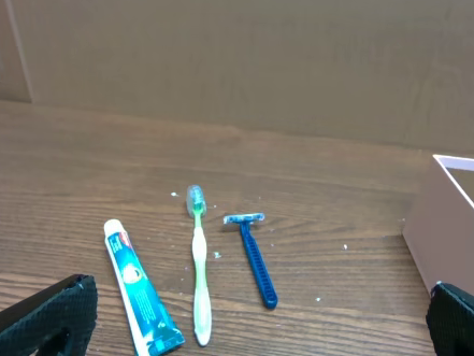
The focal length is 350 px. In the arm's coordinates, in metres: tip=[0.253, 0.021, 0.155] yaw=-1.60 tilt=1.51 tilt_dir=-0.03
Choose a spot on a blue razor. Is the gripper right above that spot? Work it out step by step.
Blue razor: pixel (243, 219)
Going straight down, the gripper lands: below the image
Error right in the image ≈ 0.000 m
Error up in the image ≈ 0.231 m
Image right, in the arm's axes = (cos(yaw), sin(yaw)) = (cos(-1.60), sin(-1.60)) = (-0.029, -1.000)
Image up, in the arm's axes = (-sin(yaw), cos(yaw)) = (1.000, -0.029)
Move = error right × image right + error up × image up = 0.000 × (-0.029, -1.000) + 0.231 × (1.000, -0.029) = (0.231, -0.007) m
New position = tip + move = (0.253, 0.021) + (0.231, -0.007) = (0.484, 0.014) m
Length of the move = √(0.231² + (-0.007)²) = 0.231 m
Lined up (within 0.02 m)? 0.231 ≥ 0.02, so no
